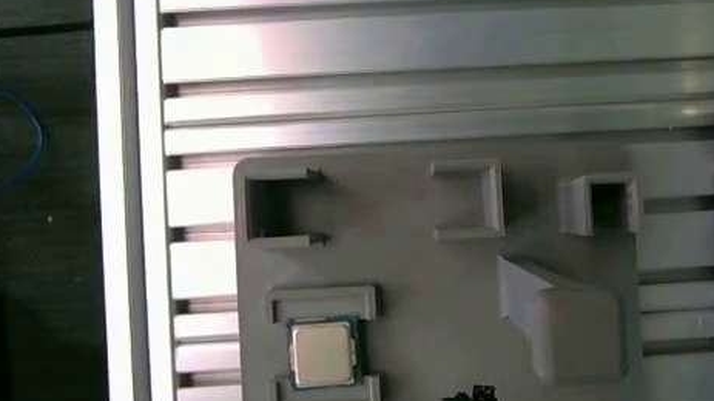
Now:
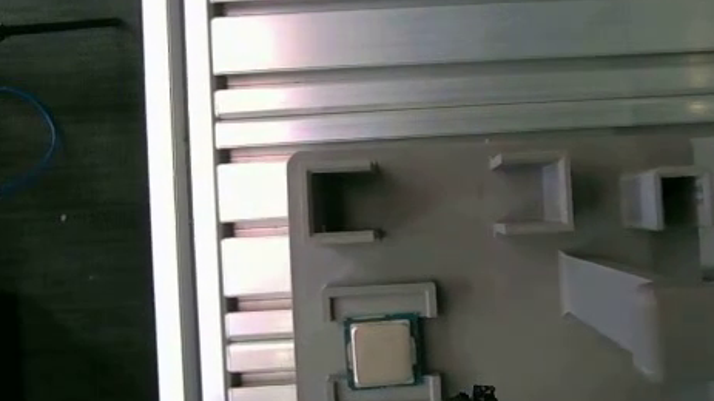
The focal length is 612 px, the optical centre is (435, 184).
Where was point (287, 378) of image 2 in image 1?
[235, 379]
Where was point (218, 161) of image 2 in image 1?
[167, 167]
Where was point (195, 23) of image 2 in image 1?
[145, 33]
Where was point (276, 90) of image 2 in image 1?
[225, 98]
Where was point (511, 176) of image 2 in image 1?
[451, 182]
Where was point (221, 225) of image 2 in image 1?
[170, 230]
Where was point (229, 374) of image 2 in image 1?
[178, 374]
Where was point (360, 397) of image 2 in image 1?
[302, 397]
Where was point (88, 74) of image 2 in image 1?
[75, 77]
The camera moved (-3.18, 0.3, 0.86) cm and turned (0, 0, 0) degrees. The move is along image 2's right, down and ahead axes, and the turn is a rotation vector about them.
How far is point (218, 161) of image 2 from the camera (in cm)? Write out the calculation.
Same point in image 1: (167, 167)
Lens distortion: small
With the camera's turn undone = (167, 167) rotated by (0, 0, 0) degrees = (167, 167)
Parallax in x = 167 - 218 = -51 px
Pixels from centre = 167 - 435 = -268 px
Depth = (focal length * move right - pixels from centre * move ahead) / parallax = (612 * (-3.18) - (-268) * 0.86) / (-51) = (-1946.16 - (-230.48)) / (-51) = -1715.68 / (-51) = 33.6 cm
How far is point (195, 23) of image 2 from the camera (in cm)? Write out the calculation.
Same point in image 1: (145, 33)
Lens distortion: small
With the camera's turn undone = (145, 33) rotated by (0, 0, 0) degrees = (145, 33)
Parallax in x = 145 - 195 = -50 px
Pixels from centre = 145 - 435 = -290 px
Depth = (focal length * move right - pixels from centre * move ahead) / parallax = (612 * (-3.18) - (-290) * 0.86) / (-50) = (-1946.16 - (-249.4)) / (-50) = -1696.76 / (-50) = 33.9 cm
